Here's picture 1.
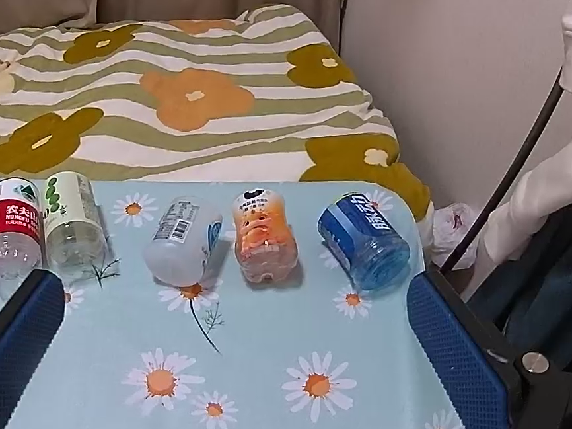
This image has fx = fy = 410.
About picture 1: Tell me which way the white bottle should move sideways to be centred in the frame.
Right
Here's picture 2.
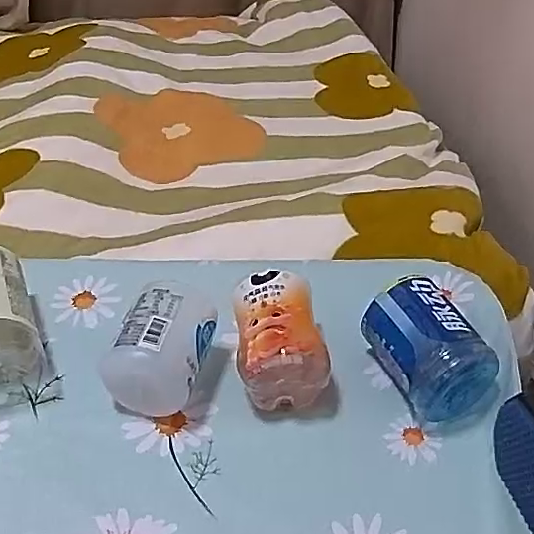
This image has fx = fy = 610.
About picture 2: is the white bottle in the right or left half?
Left
